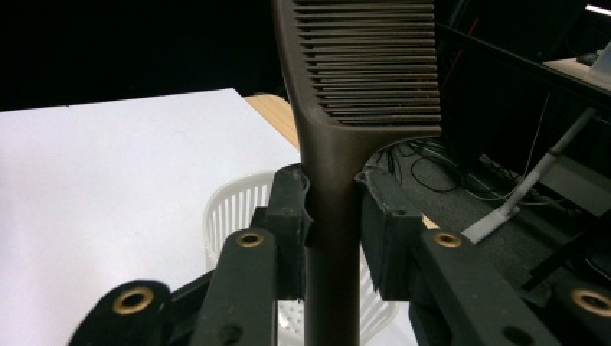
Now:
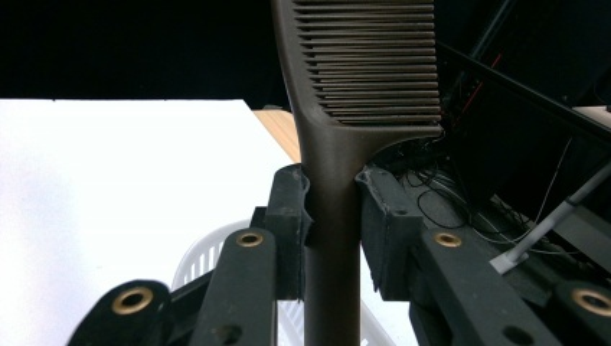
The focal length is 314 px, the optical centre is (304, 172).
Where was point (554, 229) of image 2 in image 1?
[540, 181]
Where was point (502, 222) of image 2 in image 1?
[493, 181]
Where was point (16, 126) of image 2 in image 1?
[41, 133]
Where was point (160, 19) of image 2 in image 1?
[146, 21]
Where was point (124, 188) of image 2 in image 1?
[143, 175]
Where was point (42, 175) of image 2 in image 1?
[73, 171]
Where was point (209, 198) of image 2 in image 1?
[216, 176]
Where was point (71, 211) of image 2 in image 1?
[103, 197]
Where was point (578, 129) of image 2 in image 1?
[547, 82]
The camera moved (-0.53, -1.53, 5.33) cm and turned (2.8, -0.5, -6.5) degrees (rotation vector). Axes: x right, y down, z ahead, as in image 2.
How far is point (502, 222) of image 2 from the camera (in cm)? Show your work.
Match in image 1: (493, 181)
Lens distortion: small
Without the rotation = (493, 181) rotated by (-2.8, 0.5, 6.5) degrees = (494, 218)
Shift in x = 494 - 502 = -8 px, too small to triangulate
Depth ≈ 158.3 cm
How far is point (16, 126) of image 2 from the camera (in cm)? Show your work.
Match in image 1: (41, 133)
Lens distortion: small
Without the rotation = (41, 133) rotated by (-2.8, 0.5, 6.5) degrees = (53, 120)
Shift in x = 53 - 16 = 37 px
Pixels from centre = 53 - 304 = -251 px
Depth = (focal length * move right - pixels from centre * move ahead) / shift = (314 * (-0.53) - (-251) * 5.33) / 37 = (-166.42 - (-1337.83)) / 37 = 1171.41 / 37 = 31.7 cm
